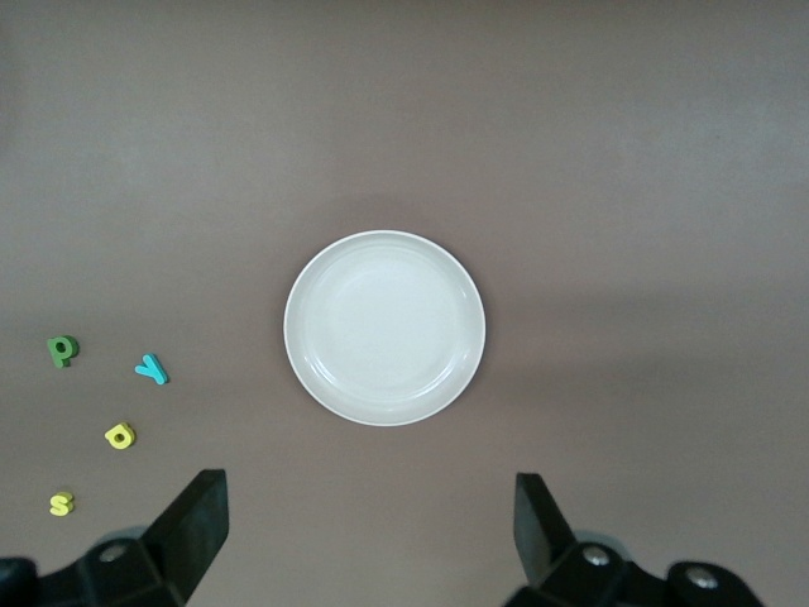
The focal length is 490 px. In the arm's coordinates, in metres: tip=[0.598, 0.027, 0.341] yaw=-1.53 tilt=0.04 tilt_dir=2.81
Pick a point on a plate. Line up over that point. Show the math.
Plate: pixel (386, 321)
Where the gripper would land: (398, 313)
Error right in the image ≈ -0.013 m
Error up in the image ≈ -0.009 m
Image right, in the arm's axes = (cos(yaw), sin(yaw)) = (cos(-1.53), sin(-1.53)) = (0.041, -0.999)
Image up, in the arm's axes = (-sin(yaw), cos(yaw)) = (0.999, 0.041)
Move = error right · image right + error up · image up = -0.013 · (0.041, -0.999) + (-0.009) · (0.999, 0.041) = (-0.010, 0.013) m
New position = tip + move = (0.598, 0.027) + (-0.010, 0.013) = (0.588, 0.040) m
Length of the move = √((-0.010)² + 0.013²) = 0.016 m
Already lined up (within 0.02 m)? 0.016 < 0.02, so yes
